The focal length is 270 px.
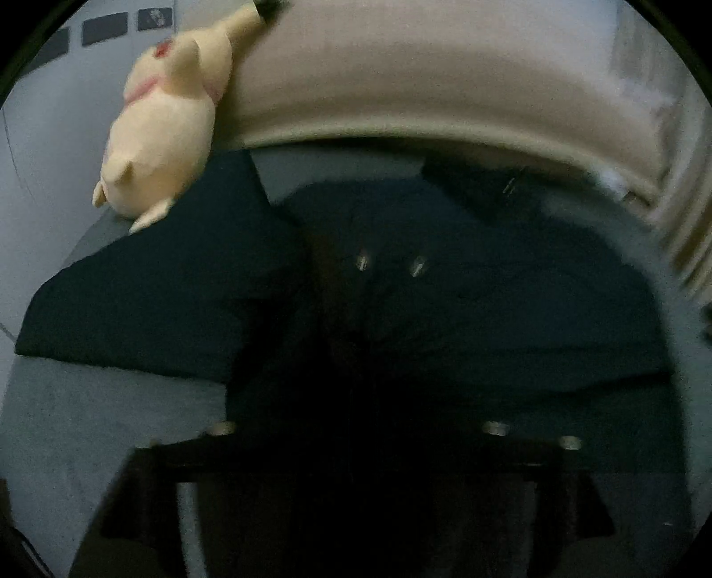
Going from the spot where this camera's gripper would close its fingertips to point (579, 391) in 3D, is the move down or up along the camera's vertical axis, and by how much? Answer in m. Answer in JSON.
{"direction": "down", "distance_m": 0.032}

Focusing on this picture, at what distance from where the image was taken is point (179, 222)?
227 millimetres

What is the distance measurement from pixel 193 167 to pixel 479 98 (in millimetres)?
474

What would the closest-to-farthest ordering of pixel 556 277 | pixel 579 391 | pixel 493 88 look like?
pixel 579 391 → pixel 556 277 → pixel 493 88

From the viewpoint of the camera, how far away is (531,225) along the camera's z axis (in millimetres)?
269

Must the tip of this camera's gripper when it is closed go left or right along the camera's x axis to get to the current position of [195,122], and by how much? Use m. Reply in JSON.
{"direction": "left", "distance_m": 0.198}

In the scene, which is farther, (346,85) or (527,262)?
(346,85)

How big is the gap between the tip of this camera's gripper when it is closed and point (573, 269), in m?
0.27

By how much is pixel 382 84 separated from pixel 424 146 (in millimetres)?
147

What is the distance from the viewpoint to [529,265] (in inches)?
8.83

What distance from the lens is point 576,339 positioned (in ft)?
0.58

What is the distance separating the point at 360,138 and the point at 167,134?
11.50 inches

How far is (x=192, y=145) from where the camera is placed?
0.823 ft

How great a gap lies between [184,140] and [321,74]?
27.7 centimetres

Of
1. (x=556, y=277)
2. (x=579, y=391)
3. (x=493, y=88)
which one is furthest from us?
(x=493, y=88)

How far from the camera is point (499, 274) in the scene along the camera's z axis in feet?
0.70

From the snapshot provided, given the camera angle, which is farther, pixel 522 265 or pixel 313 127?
pixel 313 127

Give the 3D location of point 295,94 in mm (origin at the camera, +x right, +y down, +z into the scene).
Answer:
(-106, -370, 376)

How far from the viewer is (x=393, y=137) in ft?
1.32

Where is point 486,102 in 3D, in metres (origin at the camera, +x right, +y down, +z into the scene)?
(0.238, -0.363, 0.354)

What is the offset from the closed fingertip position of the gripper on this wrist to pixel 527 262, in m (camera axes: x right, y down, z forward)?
(0.169, -0.074, 0.097)

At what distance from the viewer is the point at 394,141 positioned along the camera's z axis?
0.39 metres

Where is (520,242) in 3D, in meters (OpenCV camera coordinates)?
(0.174, -0.064, 0.245)

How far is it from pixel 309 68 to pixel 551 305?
19.69 inches

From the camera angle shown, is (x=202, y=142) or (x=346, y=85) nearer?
(x=202, y=142)

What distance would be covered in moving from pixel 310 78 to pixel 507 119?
36.5 cm

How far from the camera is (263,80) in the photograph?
34.1 centimetres
